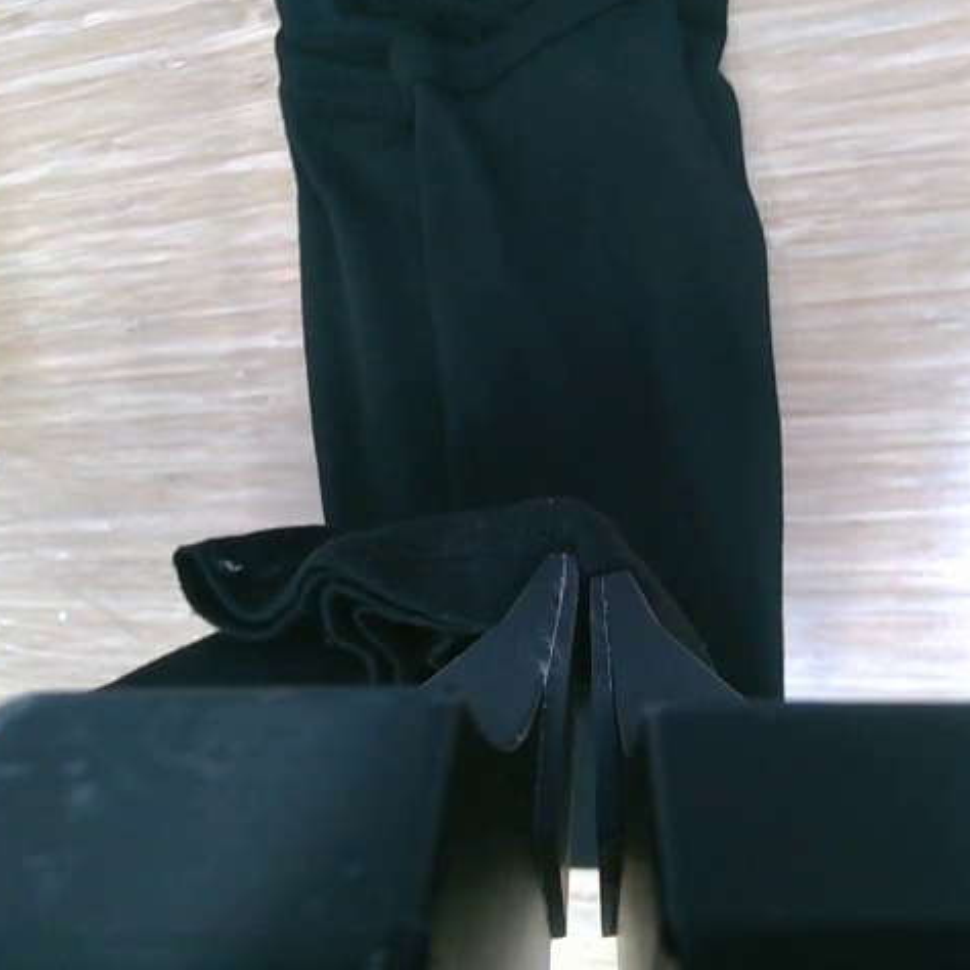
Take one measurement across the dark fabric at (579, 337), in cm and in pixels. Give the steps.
Actual span: about 16.1 cm
Opposite edges: (307, 360), (768, 322)
Span in pixels = sqrt((768 - 307)^2 + (360 - 322)^2) = 463 px
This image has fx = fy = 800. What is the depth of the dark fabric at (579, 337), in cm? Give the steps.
Depth = focal length * actual span / span in pixels = 800 * 16.1 / 463 = 27.8 cm
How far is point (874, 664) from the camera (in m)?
0.252
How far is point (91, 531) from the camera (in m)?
0.328
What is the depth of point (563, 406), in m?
0.262
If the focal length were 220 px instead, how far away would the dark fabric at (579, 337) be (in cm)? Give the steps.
Depth = focal length * actual span / span in pixels = 220 * 16.1 / 463 = 7.7 cm
